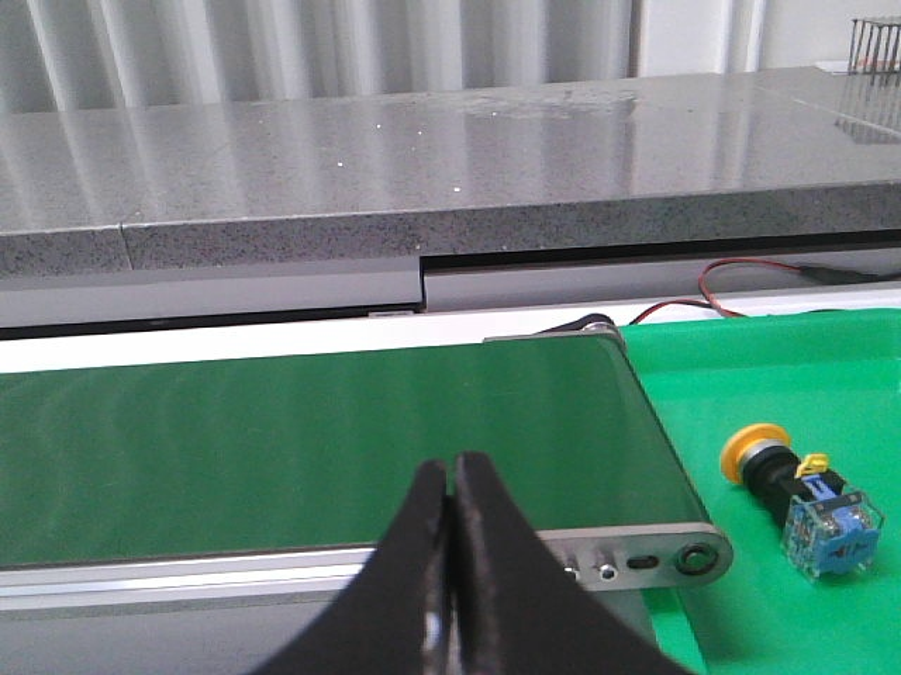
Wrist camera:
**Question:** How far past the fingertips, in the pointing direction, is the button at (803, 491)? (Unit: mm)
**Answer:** roughly 149 mm

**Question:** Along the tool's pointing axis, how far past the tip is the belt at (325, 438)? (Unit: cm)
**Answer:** roughly 16.3 cm

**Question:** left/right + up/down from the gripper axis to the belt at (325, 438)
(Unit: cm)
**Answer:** 5.4 cm left, 8.0 cm down

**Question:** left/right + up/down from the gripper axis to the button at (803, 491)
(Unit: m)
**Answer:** 0.148 m right, 0.099 m down

